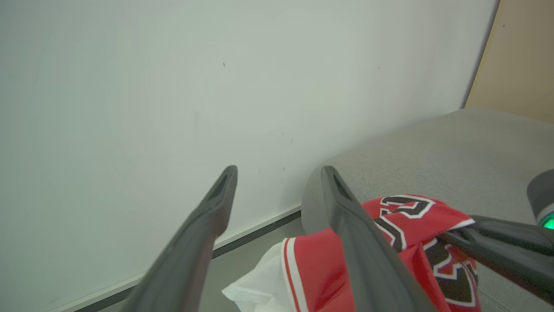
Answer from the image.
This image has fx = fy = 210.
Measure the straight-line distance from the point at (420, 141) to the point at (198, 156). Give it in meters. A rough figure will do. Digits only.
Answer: 0.68
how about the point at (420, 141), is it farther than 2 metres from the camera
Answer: nope
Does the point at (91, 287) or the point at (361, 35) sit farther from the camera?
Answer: point at (361, 35)
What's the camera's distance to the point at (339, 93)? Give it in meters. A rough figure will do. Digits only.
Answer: 0.71
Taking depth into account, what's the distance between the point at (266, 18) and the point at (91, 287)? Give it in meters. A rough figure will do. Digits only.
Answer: 0.81
